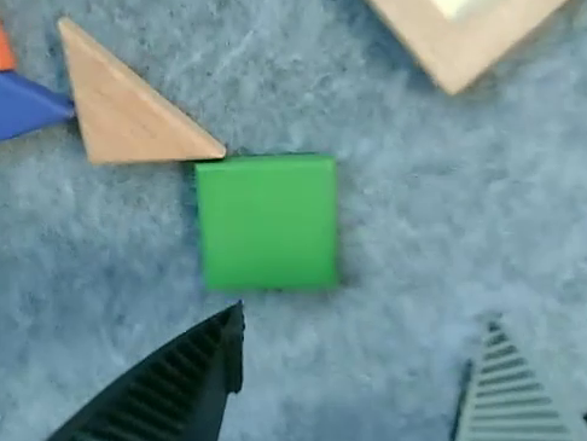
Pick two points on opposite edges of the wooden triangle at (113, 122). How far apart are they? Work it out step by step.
Actual span ≈ 2.4 cm
Opposite edges: (87, 155), (146, 82)
Span in pixels = √((146 - 87)² + (155 - 82)²) = 94 px
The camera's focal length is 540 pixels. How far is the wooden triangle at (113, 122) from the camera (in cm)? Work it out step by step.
Distance from the camera = focal length × actual span / span in pixels = 540 × 2.4 / 94 = 13.8 cm
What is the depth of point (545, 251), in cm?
14.8
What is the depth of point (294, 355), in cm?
16.7
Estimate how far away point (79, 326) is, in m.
0.168
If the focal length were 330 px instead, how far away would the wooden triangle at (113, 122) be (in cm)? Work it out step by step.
Distance from the camera = focal length × actual span / span in pixels = 330 × 2.4 / 94 = 8.4 cm
